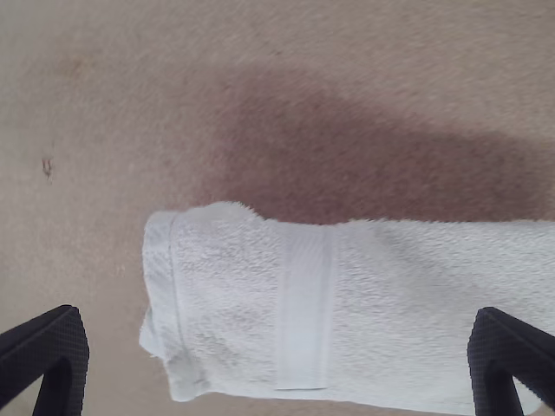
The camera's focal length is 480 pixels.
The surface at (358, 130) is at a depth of 0.236m.
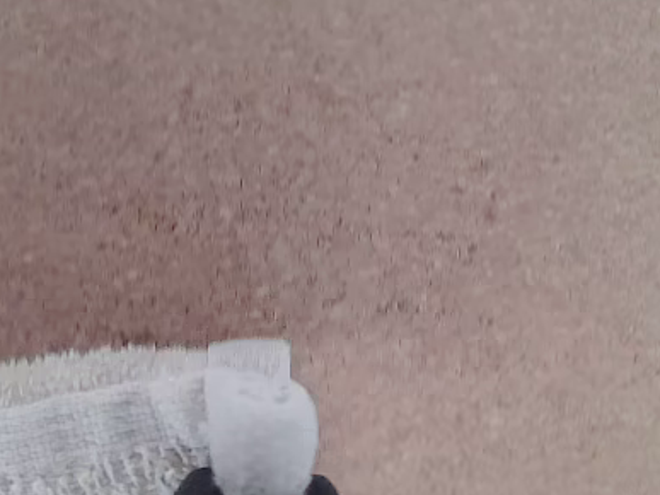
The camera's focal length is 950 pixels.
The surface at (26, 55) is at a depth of 0.181m.
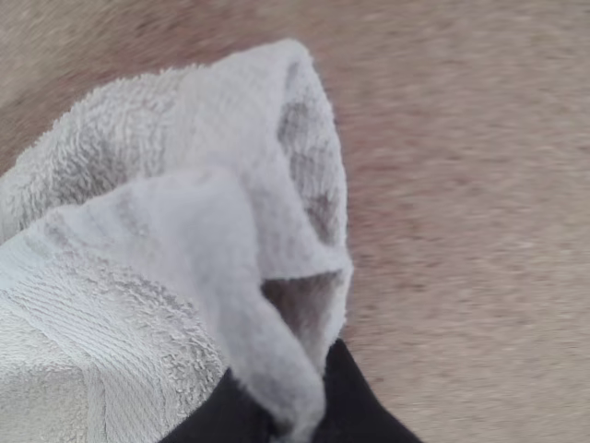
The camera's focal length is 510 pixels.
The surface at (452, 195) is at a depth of 0.092m.
